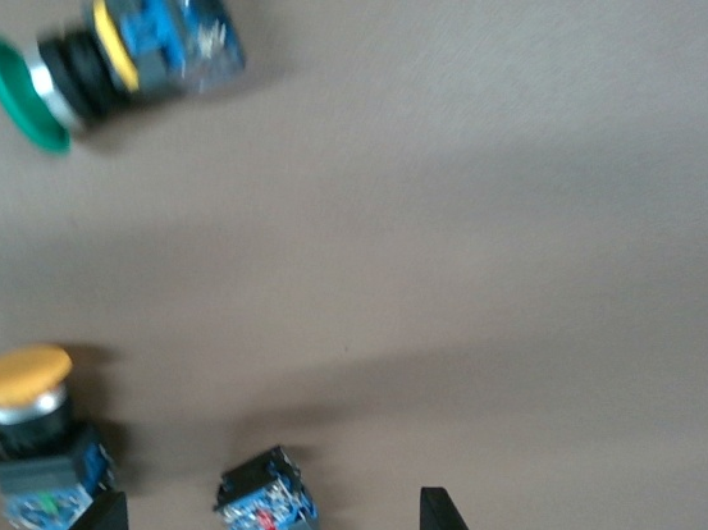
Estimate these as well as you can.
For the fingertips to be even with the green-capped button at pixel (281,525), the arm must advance 51 millimeters.
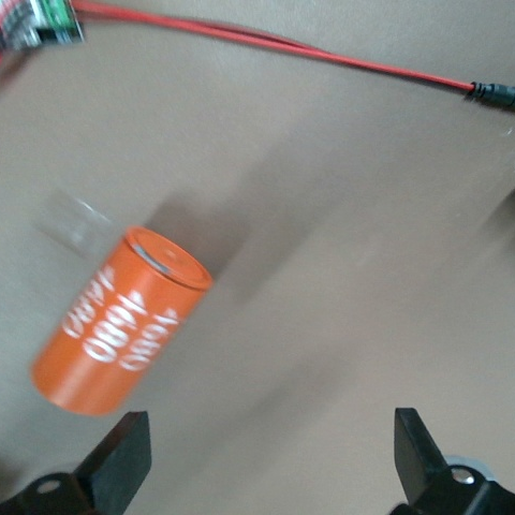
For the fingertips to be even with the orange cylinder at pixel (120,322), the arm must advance 16 millimeters.
